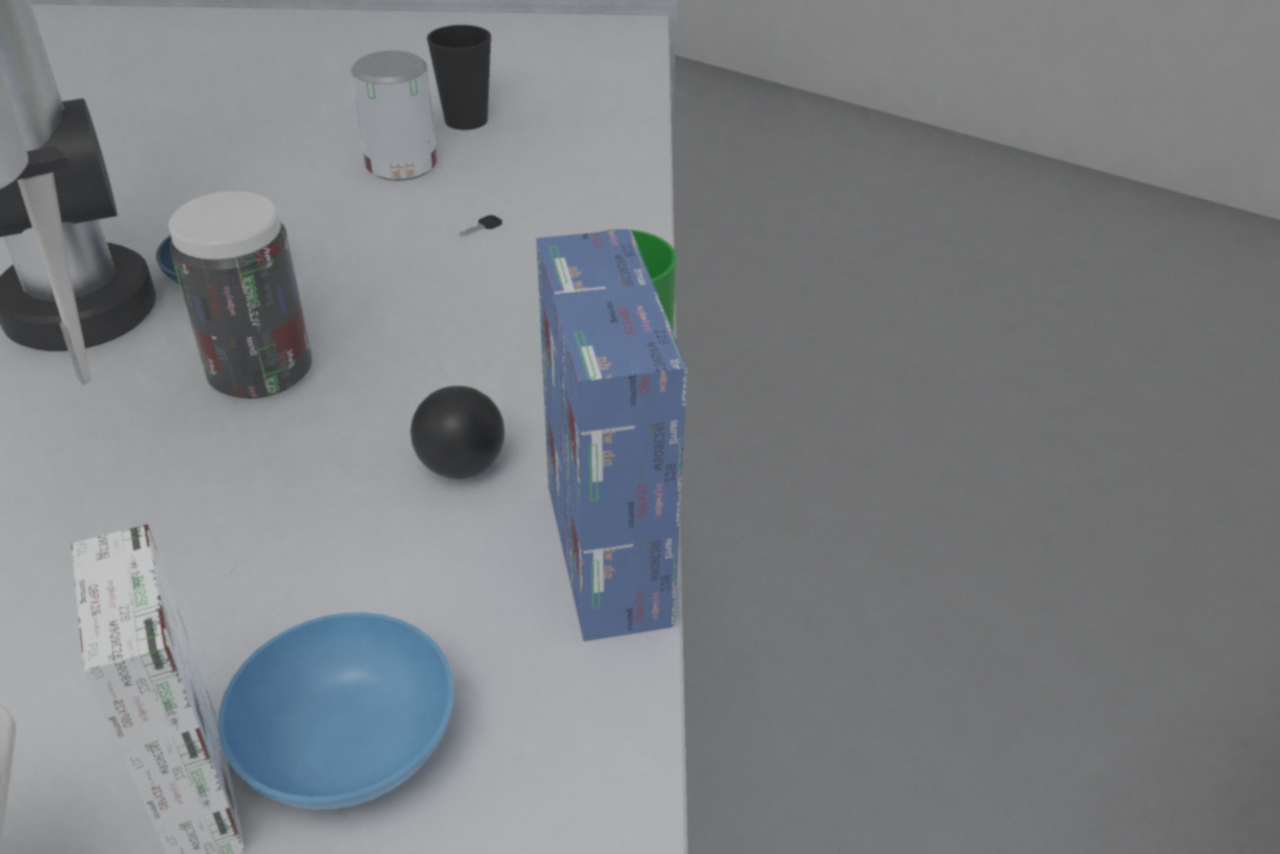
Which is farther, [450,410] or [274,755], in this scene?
[450,410]

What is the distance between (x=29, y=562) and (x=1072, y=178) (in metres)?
2.670

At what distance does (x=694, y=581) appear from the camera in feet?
6.061

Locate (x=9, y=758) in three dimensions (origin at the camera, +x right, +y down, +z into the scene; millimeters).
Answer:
(-276, 145, 514)

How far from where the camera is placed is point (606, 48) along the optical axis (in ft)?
4.824

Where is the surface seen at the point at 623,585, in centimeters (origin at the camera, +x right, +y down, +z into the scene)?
(-1.0, 9.6, 71.3)

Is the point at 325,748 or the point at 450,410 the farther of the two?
the point at 450,410

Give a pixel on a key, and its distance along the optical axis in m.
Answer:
[483, 224], 1.128 m

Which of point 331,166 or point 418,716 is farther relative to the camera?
point 331,166

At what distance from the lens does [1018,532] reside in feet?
6.371

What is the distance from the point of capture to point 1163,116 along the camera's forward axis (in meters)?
2.776

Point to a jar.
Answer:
(241, 293)

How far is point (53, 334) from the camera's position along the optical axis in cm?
95.1

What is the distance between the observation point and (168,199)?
1.162 meters

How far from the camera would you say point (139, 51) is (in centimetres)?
144.2

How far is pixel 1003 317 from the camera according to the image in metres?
2.425

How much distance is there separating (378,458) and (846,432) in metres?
1.386

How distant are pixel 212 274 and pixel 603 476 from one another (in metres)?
0.369

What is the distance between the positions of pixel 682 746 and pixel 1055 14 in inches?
102.13
